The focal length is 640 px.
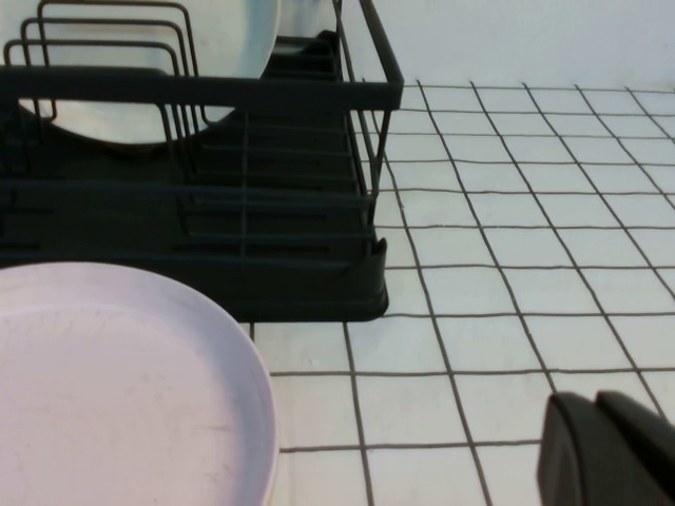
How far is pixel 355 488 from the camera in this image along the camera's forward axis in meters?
0.274

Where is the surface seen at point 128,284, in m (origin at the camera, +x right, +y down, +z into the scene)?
(-0.099, 0.012, 0.315)

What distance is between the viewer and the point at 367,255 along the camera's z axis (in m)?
0.333

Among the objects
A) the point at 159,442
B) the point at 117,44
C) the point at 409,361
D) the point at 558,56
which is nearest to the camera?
the point at 159,442

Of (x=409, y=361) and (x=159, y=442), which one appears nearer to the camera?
(x=159, y=442)

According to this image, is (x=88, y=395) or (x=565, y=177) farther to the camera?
(x=565, y=177)

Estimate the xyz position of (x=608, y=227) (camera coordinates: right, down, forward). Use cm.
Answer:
(18.7, -2.2, 43.1)

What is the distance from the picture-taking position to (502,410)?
0.312 metres

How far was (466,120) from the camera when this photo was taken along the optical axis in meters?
0.524

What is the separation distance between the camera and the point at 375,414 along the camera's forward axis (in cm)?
30.2

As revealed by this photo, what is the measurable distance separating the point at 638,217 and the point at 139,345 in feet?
1.115

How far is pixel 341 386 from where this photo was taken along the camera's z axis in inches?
12.31

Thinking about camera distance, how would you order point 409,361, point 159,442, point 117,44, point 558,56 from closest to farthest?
1. point 159,442
2. point 409,361
3. point 117,44
4. point 558,56

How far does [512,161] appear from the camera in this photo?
0.484 metres

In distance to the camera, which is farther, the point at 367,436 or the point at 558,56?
the point at 558,56

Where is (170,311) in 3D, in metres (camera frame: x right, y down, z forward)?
(-0.078, 0.025, 0.313)

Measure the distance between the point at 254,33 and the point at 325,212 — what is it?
0.492 feet

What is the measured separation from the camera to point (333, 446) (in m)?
0.287

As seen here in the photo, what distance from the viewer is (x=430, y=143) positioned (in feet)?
1.624

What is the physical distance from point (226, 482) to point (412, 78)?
1.375 ft

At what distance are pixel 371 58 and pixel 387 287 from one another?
10.84 inches

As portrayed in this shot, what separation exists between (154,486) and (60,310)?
0.105 meters

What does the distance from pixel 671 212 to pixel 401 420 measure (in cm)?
27.6
